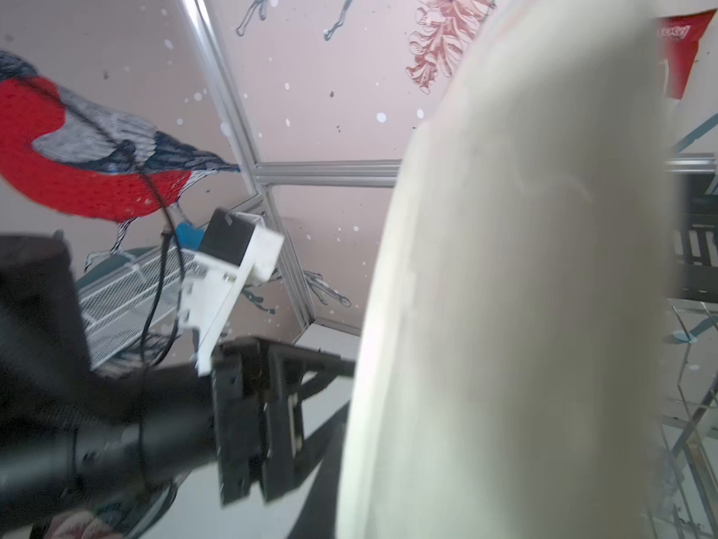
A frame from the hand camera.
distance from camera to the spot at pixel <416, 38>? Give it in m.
Approximately 0.435 metres
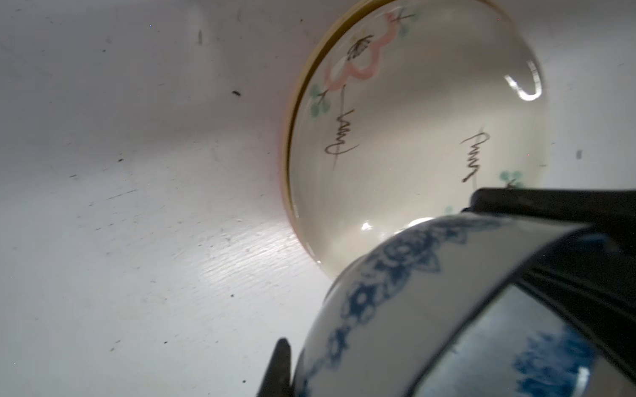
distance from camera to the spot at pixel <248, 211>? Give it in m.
Approximately 0.208 metres
